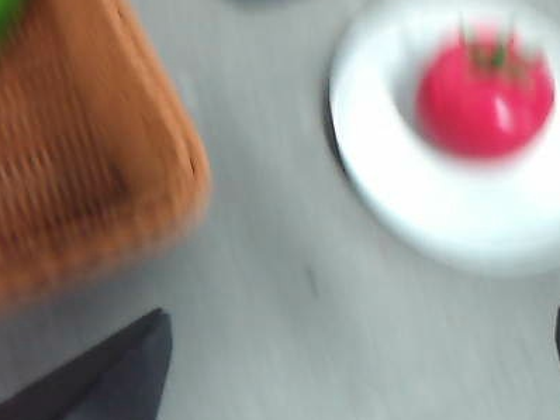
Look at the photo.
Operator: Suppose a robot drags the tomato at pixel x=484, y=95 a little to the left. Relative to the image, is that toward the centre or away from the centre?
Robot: toward the centre
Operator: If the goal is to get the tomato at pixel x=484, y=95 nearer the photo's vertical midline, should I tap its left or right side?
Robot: right
